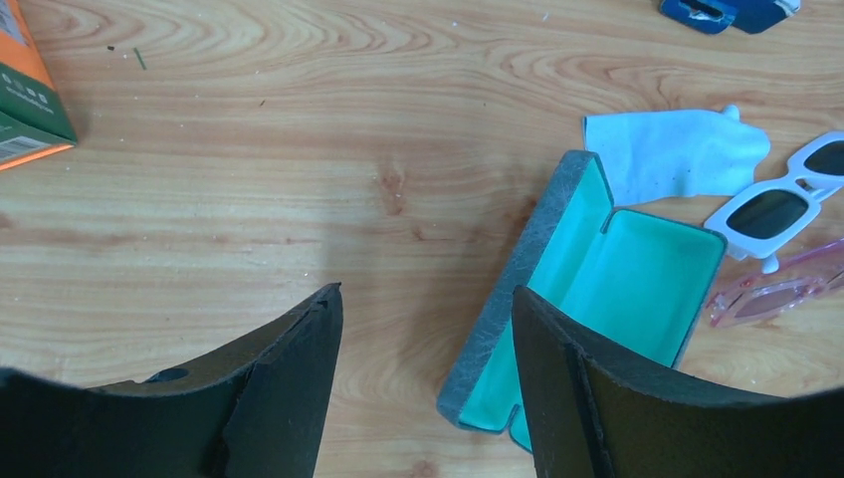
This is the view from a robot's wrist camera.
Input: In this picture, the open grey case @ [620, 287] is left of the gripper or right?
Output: Right
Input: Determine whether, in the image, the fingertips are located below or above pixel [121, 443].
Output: Above
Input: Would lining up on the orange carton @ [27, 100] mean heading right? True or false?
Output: False
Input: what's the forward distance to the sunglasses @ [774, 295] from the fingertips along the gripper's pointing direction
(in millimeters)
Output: 67 mm
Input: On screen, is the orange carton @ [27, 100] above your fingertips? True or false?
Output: True
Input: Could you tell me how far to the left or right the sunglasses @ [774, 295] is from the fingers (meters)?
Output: 0.224 m right
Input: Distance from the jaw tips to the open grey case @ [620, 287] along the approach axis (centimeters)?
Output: 6.3 cm
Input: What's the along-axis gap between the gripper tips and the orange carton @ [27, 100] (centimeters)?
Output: 9.8 cm
